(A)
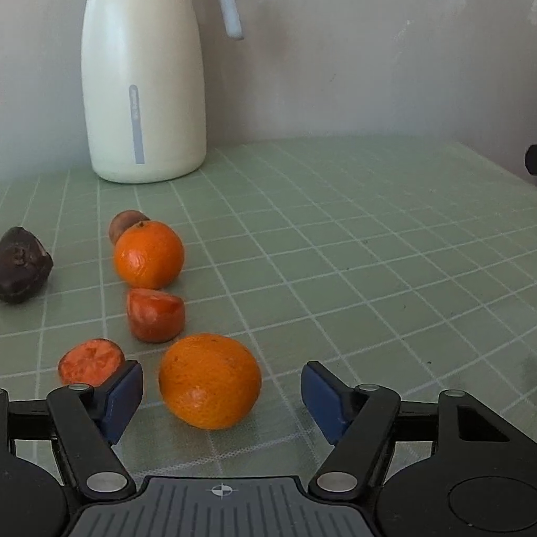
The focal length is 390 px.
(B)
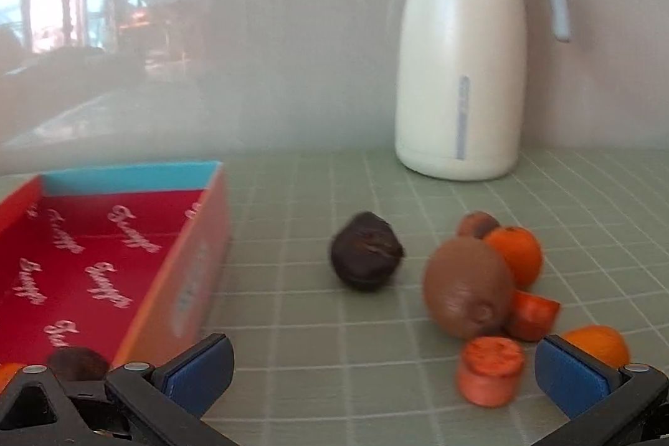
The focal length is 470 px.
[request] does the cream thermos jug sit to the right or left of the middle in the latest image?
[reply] right
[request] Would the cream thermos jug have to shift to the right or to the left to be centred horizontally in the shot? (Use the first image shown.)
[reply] right
